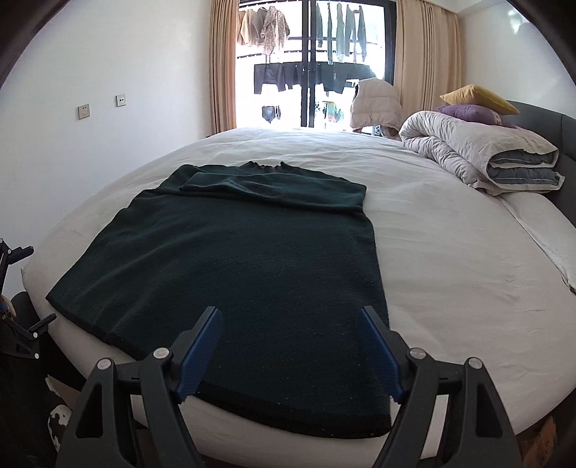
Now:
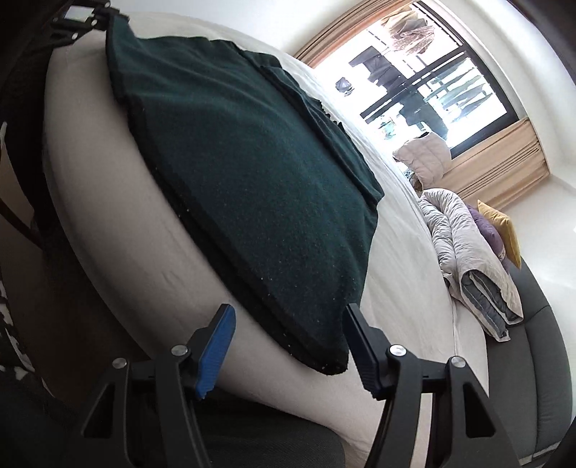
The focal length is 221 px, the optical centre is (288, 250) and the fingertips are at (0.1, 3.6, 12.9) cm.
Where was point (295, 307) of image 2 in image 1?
[321, 402]
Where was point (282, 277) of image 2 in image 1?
[297, 388]
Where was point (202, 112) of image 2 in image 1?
[156, 299]
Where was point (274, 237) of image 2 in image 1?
[272, 361]
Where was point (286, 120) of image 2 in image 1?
[226, 226]
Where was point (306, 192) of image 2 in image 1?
[280, 287]
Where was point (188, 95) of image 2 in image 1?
[139, 295]
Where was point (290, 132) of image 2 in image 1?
[237, 235]
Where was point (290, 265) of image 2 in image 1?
[299, 372]
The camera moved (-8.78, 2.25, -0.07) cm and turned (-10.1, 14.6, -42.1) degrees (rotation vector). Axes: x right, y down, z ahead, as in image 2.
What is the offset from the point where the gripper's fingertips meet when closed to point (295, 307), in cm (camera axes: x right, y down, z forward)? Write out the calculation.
Match in image 1: (321, 402)
Lens distortion: too large to triangulate
Estimated depth ≈ 13.2 cm
Right of the camera = (x − centre x) × depth ÷ focal length = (295 − 288) × 13.2 ÷ 221 = 0.4 cm
Down from the camera = (y − centre y) × depth ÷ focal length = (307 − 250) × 13.2 ÷ 221 = 3.4 cm
From the fingertips = (right, down, depth) − fingertips = (0.4, 3.4, 13.2) − (0.1, 3.6, 12.9) = (0.3, -0.2, 0.3) cm
Is that point where the fingertips would close? yes
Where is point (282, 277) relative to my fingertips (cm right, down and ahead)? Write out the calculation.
Match in image 1: (297, 388)
Lens distortion: too large to triangulate
Estimated depth ≈ 13.6 cm
Right of the camera = (x − centre x) × depth ÷ focal length = (282 − 288) × 13.6 ÷ 221 = -0.4 cm
Down from the camera = (y − centre y) × depth ÷ focal length = (277 − 250) × 13.6 ÷ 221 = 1.7 cm
From the fingertips = (right, down, depth) − fingertips = (-0.4, 1.7, 13.6) − (0.1, 3.6, 12.9) = (-0.5, -1.9, 0.7) cm
Is that point where the fingertips would close? maybe
